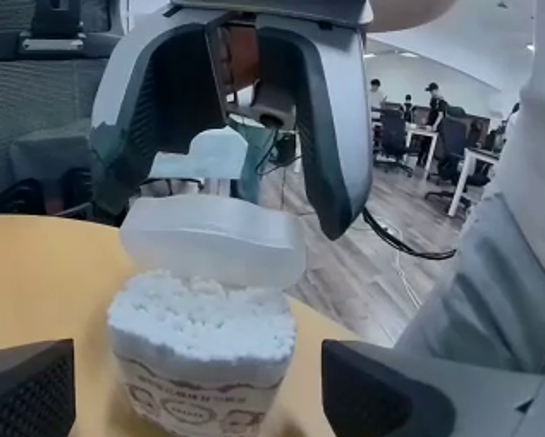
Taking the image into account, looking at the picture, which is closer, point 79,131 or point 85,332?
point 85,332

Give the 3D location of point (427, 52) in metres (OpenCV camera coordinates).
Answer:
(2.914, -2.895, 4.070)

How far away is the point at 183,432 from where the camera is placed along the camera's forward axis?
9.5 cm

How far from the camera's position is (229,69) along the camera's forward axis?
14.9 centimetres

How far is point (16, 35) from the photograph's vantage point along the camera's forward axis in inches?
8.00

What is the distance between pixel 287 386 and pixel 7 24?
1.771ft

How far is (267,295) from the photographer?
10.4 centimetres

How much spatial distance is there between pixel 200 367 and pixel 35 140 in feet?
1.656

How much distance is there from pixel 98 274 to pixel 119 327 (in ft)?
0.535

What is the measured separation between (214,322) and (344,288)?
1.541m

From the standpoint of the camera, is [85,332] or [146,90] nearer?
[146,90]

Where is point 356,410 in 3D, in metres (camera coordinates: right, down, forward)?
(0.029, 0.059, 0.072)

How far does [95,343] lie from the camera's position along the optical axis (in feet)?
0.458

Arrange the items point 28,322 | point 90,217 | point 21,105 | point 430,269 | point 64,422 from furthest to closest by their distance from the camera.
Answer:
point 430,269 > point 90,217 > point 21,105 > point 28,322 > point 64,422

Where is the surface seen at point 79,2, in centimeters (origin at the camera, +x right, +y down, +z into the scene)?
(-25.8, -32.1, 24.0)

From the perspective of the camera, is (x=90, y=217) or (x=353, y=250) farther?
(x=353, y=250)

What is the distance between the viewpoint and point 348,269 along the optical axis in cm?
168.5

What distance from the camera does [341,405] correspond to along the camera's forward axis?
0.079 meters

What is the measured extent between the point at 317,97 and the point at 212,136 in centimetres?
97.4

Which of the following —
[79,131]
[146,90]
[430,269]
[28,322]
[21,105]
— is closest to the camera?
[146,90]

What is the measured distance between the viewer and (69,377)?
0.063 metres

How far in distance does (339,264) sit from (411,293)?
48.2 centimetres

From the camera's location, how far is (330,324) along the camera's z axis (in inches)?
7.68
